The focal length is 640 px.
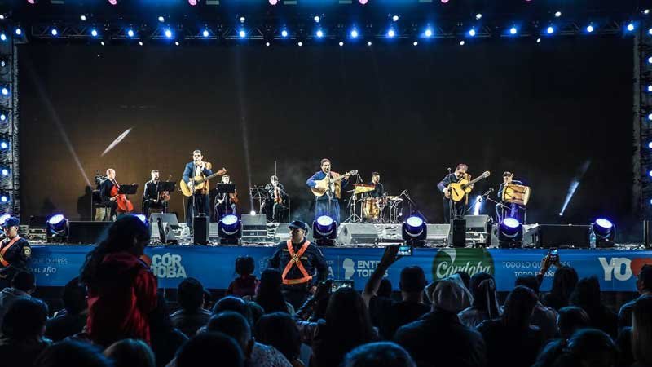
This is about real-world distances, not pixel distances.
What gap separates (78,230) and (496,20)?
12.4 m

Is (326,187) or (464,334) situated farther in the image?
(326,187)

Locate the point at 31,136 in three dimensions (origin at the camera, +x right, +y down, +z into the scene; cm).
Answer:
(-955, -152, 2064)

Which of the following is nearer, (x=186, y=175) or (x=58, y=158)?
(x=186, y=175)

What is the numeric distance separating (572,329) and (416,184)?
16.0 metres

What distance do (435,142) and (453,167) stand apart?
0.99m

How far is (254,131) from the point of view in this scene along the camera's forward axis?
2066 centimetres

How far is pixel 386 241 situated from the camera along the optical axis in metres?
15.4

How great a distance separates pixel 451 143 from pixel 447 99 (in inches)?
55.9

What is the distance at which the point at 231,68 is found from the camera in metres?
20.7

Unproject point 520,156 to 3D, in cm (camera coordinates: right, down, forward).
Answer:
(613, -84, 2009)

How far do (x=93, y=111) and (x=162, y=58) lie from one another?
285 cm

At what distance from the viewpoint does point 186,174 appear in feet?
55.0

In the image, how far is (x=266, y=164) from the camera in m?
20.6

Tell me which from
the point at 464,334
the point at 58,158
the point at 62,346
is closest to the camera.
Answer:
the point at 62,346

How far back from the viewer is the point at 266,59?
814 inches

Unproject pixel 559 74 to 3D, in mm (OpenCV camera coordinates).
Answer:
(7320, -3411, 19969)

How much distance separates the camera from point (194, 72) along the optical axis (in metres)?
20.8

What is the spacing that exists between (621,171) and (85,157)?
16.9 meters

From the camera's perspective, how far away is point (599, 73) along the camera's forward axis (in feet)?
65.0

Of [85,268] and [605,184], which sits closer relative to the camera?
[85,268]

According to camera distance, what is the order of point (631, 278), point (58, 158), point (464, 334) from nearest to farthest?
point (464, 334) < point (631, 278) < point (58, 158)

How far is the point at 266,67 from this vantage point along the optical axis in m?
20.7
